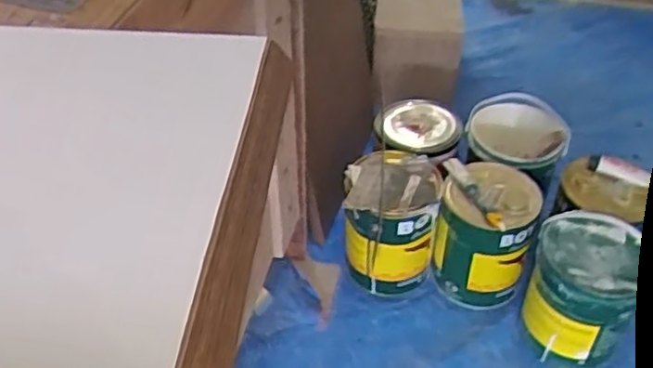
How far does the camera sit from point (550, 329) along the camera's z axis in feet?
3.568

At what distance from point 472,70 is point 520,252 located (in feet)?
2.405

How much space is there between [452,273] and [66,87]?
0.865 m

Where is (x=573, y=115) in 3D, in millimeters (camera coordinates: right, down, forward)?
(608, -168, 1687)

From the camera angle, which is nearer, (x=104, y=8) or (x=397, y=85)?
(x=104, y=8)

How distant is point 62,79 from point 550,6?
1.820 meters

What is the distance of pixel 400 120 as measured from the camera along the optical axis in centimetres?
128.5

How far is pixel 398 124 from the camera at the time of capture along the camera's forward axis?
1280mm

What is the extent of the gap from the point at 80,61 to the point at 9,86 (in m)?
0.054

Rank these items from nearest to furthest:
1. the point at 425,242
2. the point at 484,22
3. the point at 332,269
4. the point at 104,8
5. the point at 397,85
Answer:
the point at 104,8
the point at 425,242
the point at 332,269
the point at 397,85
the point at 484,22

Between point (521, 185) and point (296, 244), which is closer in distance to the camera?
point (521, 185)

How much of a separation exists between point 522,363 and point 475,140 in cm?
39.8

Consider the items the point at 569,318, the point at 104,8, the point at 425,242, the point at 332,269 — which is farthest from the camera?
the point at 332,269

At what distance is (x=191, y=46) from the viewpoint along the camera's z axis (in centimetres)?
41.0

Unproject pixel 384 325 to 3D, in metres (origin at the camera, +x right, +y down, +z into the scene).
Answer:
(0.101, 0.247, 1.197)

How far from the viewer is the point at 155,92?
0.448 meters

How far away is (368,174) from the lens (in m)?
1.159

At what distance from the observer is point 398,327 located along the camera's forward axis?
3.902 feet

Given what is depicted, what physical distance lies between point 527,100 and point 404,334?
51.2 centimetres

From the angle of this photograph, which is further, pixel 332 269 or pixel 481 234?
pixel 332 269

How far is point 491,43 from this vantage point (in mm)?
1824

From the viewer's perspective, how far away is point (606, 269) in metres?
1.018

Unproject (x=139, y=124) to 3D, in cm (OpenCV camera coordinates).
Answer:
(-12.9, -4.1, 47.3)
